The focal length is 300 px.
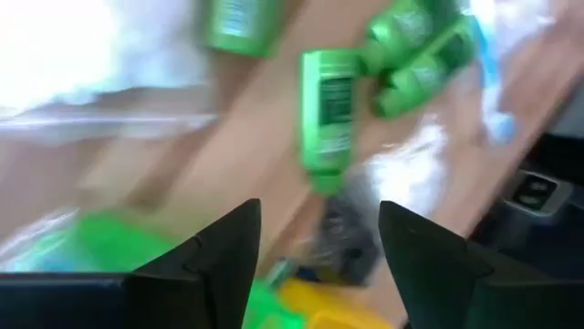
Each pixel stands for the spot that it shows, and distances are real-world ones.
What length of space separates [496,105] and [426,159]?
0.12 m

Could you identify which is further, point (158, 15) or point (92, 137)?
point (92, 137)

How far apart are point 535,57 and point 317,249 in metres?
0.30

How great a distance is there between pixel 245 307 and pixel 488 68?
0.879 ft

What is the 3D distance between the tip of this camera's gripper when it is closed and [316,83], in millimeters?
96

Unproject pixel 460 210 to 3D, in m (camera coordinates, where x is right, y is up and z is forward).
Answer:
(0.185, -0.048, 0.327)

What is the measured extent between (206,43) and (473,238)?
0.35 metres

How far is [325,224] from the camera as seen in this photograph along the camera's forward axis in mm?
226

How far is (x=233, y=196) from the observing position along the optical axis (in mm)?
201

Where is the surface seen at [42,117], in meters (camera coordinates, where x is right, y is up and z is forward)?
(-0.117, 0.023, 0.136)

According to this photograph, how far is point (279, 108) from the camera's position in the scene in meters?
0.20

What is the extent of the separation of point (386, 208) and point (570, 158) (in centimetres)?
36.2

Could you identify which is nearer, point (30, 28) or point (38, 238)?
point (30, 28)

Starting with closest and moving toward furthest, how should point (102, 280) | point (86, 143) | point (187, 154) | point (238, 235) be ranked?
point (102, 280)
point (238, 235)
point (86, 143)
point (187, 154)

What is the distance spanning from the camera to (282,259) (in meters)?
0.23

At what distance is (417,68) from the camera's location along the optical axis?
0.678 feet

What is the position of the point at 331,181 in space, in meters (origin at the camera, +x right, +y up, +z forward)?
(0.027, -0.010, 0.212)

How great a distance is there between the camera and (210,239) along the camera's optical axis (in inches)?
2.87

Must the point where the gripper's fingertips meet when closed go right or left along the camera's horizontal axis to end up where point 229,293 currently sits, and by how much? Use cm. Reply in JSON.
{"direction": "left", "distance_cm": 2.6}

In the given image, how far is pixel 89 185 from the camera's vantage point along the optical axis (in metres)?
0.16

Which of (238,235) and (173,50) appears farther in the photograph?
(173,50)

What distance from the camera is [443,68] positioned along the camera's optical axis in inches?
8.46

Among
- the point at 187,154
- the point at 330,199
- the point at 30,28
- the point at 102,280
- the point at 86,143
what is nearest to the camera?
the point at 102,280

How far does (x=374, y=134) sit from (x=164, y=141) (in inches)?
6.08

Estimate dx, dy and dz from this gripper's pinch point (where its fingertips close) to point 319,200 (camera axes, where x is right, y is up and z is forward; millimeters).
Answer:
(10, -7, 119)

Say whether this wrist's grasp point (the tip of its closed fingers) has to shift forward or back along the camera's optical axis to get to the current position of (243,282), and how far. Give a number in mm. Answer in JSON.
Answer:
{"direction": "back", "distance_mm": 23}

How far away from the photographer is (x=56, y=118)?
0.454 ft
